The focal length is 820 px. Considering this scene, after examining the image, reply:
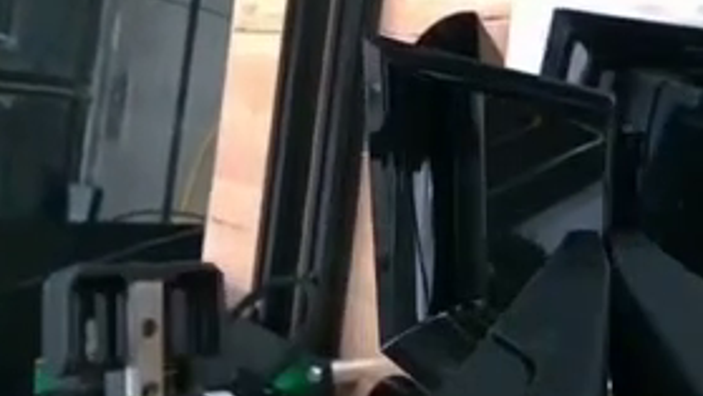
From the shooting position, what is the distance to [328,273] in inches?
19.19

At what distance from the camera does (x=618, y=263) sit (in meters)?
0.09

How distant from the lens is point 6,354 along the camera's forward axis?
3.019 ft

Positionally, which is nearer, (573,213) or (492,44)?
(573,213)

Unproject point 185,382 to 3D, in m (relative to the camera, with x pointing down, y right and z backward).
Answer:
(0.063, -0.055, -0.311)

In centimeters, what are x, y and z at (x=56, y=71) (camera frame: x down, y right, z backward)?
(-55.2, -122.7, -384.0)

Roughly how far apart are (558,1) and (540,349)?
0.406 feet

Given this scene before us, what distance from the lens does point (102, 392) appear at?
292mm

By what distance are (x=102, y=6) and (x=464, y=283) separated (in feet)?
12.57

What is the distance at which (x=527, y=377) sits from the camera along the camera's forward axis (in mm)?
66

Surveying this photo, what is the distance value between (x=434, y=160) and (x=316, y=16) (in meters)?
0.38

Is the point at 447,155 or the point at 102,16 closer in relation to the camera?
the point at 447,155

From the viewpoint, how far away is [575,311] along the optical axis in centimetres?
7.9

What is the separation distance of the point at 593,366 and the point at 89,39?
3.99m

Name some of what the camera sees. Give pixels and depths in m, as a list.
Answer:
- square plate (500,182): 0.133 m

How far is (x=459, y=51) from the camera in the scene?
0.37 meters

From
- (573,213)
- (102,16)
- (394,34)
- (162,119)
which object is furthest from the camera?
(102,16)

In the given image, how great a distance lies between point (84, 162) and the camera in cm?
378.4
